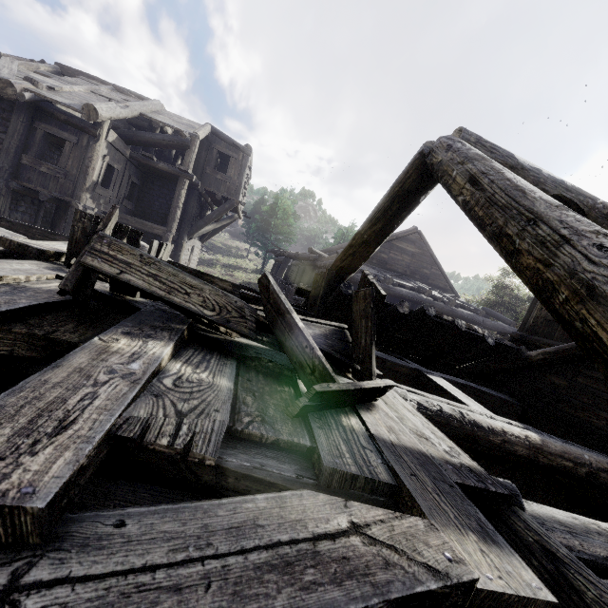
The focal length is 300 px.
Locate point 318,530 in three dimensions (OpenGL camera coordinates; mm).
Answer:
(43, -669, -897)

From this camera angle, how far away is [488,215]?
2117 mm

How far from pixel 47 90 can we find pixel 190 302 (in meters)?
14.0

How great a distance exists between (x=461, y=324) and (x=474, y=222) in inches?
176

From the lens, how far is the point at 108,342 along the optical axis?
1.59 meters

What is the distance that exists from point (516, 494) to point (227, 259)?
3711 centimetres

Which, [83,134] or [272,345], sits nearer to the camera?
[272,345]

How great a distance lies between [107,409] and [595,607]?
2.02m

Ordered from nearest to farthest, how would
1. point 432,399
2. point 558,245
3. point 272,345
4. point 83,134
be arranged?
point 558,245
point 272,345
point 432,399
point 83,134

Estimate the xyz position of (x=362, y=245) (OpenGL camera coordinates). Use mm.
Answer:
(970, 970, -5047)

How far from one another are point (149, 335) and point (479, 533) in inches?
74.5

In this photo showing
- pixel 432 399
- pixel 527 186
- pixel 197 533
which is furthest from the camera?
pixel 432 399

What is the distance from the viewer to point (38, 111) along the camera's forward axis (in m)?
10.4

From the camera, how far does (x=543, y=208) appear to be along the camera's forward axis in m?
1.77

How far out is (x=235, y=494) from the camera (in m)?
1.23

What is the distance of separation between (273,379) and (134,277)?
1073 millimetres

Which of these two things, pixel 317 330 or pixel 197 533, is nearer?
pixel 197 533

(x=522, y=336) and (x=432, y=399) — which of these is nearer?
(x=432, y=399)

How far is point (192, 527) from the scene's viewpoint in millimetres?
845

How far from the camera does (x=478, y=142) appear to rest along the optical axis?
140 inches

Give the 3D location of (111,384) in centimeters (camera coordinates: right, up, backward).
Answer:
(-78, -32, -123)

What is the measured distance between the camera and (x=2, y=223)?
6566mm

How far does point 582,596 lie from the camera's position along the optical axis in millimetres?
1246
